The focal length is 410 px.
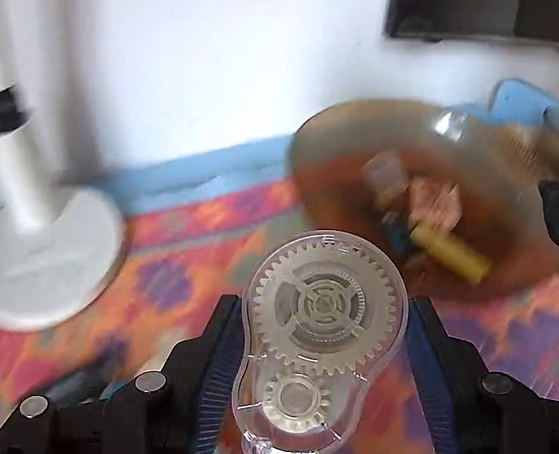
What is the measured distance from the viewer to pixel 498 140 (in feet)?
1.300

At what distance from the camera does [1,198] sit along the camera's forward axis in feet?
1.246

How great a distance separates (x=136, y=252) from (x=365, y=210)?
21.6 cm

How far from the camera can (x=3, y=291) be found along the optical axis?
0.280 metres

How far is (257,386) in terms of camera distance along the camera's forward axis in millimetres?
114

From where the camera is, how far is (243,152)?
469 mm

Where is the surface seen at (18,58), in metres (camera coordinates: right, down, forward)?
(-0.251, -0.151, 0.305)

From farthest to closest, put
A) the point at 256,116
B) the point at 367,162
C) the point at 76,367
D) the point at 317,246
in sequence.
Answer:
the point at 256,116
the point at 367,162
the point at 76,367
the point at 317,246

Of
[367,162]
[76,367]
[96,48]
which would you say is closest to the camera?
[76,367]

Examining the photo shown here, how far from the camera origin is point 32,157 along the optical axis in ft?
0.958

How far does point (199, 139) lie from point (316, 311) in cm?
37.3

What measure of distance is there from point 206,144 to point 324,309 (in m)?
0.378

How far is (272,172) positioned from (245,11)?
0.567 feet

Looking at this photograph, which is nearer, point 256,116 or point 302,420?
point 302,420

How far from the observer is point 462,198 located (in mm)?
403

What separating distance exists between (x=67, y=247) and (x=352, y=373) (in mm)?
290

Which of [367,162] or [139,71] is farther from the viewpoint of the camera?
[367,162]

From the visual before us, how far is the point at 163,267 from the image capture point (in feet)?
1.089

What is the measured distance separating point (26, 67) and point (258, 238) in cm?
27.9

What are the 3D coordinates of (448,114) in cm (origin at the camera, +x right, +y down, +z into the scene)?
(18.9, -12.5, 41.9)

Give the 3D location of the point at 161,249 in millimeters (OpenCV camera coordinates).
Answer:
(-103, 21, 345)

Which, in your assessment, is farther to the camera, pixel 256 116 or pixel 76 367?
pixel 256 116

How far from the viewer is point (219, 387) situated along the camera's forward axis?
0.304ft
